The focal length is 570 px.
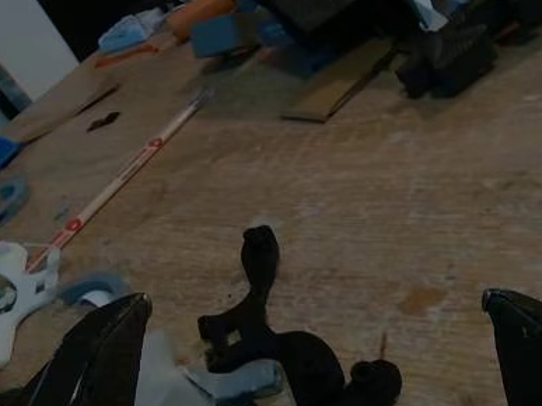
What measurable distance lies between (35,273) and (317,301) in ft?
0.617

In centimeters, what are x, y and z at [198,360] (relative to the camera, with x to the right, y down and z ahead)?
(-2.7, 5.9, 21.4)

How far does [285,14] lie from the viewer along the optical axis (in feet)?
1.182

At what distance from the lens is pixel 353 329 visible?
190 mm

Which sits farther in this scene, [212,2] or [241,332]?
[212,2]

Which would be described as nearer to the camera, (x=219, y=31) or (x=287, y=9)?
(x=287, y=9)

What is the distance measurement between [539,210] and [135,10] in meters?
0.648

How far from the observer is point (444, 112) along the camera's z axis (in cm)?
27.8

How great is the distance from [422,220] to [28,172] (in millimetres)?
399

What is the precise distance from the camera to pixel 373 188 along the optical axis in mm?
251

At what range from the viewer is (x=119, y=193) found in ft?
1.238

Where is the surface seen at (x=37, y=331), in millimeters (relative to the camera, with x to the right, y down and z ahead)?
(-117, 64, 286)

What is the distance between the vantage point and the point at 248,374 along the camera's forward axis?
0.189 meters

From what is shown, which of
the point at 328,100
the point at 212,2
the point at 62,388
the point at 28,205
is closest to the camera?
the point at 62,388

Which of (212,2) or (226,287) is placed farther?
(212,2)

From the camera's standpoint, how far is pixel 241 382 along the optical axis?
187mm

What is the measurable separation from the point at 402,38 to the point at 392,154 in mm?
119

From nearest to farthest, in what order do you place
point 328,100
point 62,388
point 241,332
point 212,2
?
1. point 62,388
2. point 241,332
3. point 328,100
4. point 212,2

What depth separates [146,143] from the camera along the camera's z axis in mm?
429

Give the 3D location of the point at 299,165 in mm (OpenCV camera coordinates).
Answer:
(15, -19, 297)

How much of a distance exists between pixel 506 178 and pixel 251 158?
0.152 metres

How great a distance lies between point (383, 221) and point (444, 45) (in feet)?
0.371

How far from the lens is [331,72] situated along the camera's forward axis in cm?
36.4
